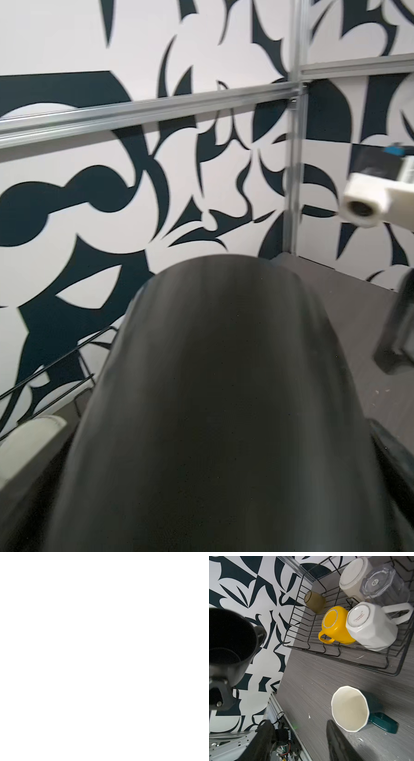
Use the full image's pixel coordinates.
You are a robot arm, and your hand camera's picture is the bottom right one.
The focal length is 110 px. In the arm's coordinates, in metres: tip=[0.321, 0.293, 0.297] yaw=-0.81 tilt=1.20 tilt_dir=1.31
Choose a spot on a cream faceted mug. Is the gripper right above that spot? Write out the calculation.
Cream faceted mug: pixel (372, 627)
Where the gripper would land: (390, 723)
Error right in the picture ≈ 0.030 m, after correcting for the viewing angle (in raw pixels, the point is left of the landing spot)
Error up in the picture ≈ 0.150 m
Picture right, in the arm's axes = (cos(yaw), sin(yaw)) = (cos(-0.81), sin(-0.81)) = (0.689, -0.724)
Picture up, in the arm's axes = (-sin(yaw), cos(yaw)) = (0.724, 0.689)
Move = error right × picture right + error up × picture up = 0.030 × (0.689, -0.724) + 0.150 × (0.724, 0.689) = (0.129, 0.082) m
Goal = tip + move = (0.321, 0.293) + (0.129, 0.082) = (0.450, 0.375) m
Distance to move = √(0.129² + 0.082²) = 0.153 m
Lined up (within 0.02 m)? 0.153 ≥ 0.02, so no
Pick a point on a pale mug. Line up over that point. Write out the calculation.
Pale mug: pixel (354, 580)
Where the gripper would land: (390, 723)
Error right in the picture ≈ 0.021 m, after correcting for the viewing angle (in raw pixels, the point is left of the landing spot)
Error up in the picture ≈ 0.305 m
Picture right, in the arm's axes = (cos(yaw), sin(yaw)) = (cos(-0.81), sin(-0.81)) = (0.689, -0.724)
Picture up, in the arm's axes = (-sin(yaw), cos(yaw)) = (0.724, 0.689)
Move = error right × picture right + error up × picture up = 0.021 × (0.689, -0.724) + 0.305 × (0.724, 0.689) = (0.235, 0.195) m
Goal = tip + move = (0.321, 0.293) + (0.235, 0.195) = (0.556, 0.488) m
Distance to move = √(0.235² + 0.195²) = 0.305 m
Lined up before moving (within 0.02 m)? 0.305 ≥ 0.02, so no
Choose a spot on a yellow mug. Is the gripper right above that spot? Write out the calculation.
Yellow mug: pixel (336, 627)
Where the gripper would land: (390, 723)
Error right in the picture ≈ -0.044 m
Error up in the picture ≈ 0.202 m
Picture right, in the arm's axes = (cos(yaw), sin(yaw)) = (cos(-0.81), sin(-0.81)) = (0.689, -0.724)
Picture up, in the arm's axes = (-sin(yaw), cos(yaw)) = (0.724, 0.689)
Move = error right × picture right + error up × picture up = -0.044 × (0.689, -0.724) + 0.202 × (0.724, 0.689) = (0.116, 0.171) m
Goal = tip + move = (0.321, 0.293) + (0.116, 0.171) = (0.437, 0.464) m
Distance to move = √(0.116² + 0.171²) = 0.207 m
Lined up (within 0.02 m)? 0.207 ≥ 0.02, so no
